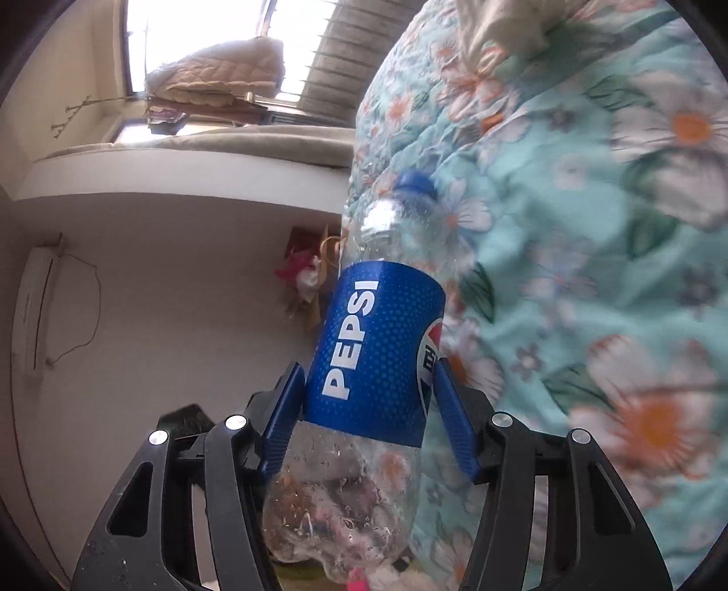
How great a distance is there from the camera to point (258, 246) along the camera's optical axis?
54.40 inches

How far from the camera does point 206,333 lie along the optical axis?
142.1 centimetres

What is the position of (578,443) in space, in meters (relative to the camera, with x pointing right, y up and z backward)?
(0.060, -0.042, -0.057)

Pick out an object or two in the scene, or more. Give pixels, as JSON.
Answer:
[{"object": "clear Pepsi bottle", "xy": [378, 346]}]

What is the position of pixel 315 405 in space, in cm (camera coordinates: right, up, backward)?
(-2.2, -4.0, -9.9)

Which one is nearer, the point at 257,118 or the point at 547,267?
the point at 547,267

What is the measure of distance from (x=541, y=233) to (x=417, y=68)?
255 mm

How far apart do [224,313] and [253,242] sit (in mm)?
478

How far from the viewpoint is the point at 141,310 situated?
1246 mm

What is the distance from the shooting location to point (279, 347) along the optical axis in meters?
1.613

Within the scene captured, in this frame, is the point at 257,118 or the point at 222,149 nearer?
the point at 222,149

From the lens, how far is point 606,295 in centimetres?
7.9

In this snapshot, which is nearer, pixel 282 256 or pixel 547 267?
pixel 547 267

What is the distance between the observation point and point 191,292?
141.6 cm

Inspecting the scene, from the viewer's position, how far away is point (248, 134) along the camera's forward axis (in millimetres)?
1151

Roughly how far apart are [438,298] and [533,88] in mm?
134

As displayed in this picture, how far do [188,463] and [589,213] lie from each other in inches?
6.59

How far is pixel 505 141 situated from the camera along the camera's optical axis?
5.08 inches
